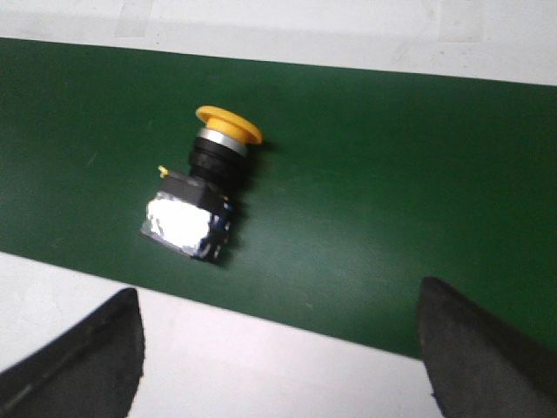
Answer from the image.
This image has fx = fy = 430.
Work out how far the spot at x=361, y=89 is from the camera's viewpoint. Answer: Around 254 mm.
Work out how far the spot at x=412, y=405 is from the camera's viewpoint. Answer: Around 263 mm.
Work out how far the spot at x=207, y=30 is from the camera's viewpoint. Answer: Around 375 mm.
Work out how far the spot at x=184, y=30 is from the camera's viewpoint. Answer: Around 380 mm.
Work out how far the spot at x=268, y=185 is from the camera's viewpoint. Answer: Around 249 mm.
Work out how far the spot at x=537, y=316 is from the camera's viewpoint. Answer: Around 202 mm.
